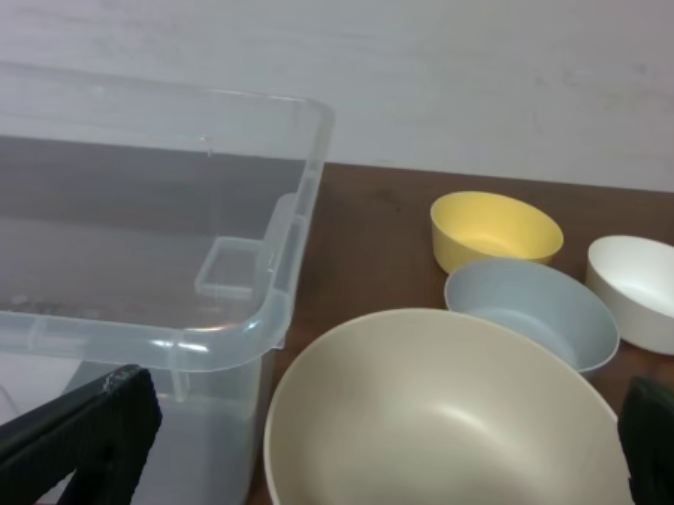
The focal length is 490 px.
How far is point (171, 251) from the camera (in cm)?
38.2
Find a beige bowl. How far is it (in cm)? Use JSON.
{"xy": [447, 414], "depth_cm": 29.3}
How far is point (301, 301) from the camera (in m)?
0.38
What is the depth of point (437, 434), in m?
0.29
